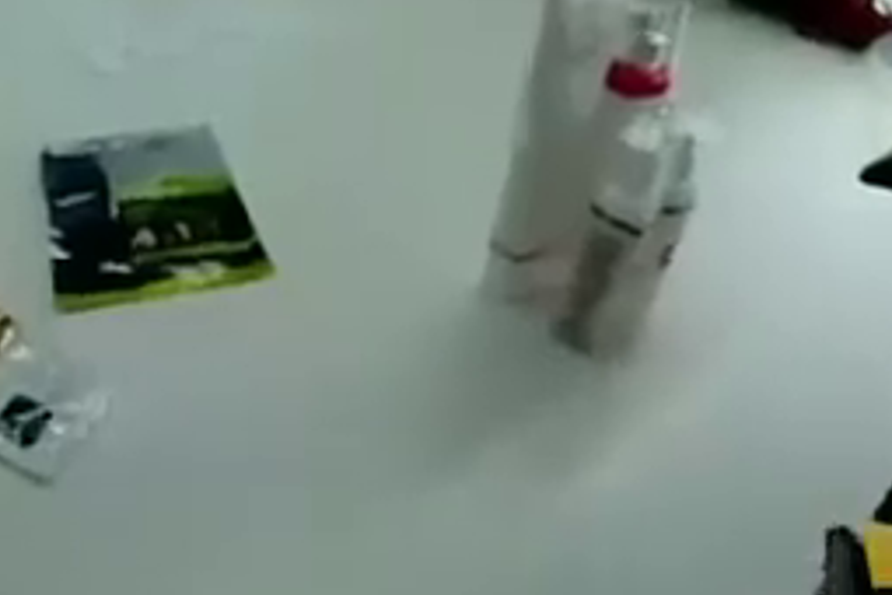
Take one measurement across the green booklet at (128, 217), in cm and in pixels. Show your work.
Physical size ≈ 11.6 cm
Edge pixels: (49, 231), (239, 198)
Apparent size = √((239 - 49)² + (231 - 198)²) = 193 px
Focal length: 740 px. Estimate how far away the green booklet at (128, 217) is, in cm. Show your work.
Distance from the camera = focal length · physical size / apparent size = 740 · 11.6 / 193 = 44.5 cm
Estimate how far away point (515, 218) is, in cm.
37.0
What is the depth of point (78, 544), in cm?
25.1
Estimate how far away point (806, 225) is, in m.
0.507
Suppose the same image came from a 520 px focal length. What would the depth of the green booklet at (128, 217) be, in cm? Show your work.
Distance from the camera = focal length · physical size / apparent size = 520 · 11.6 / 193 = 31.3 cm
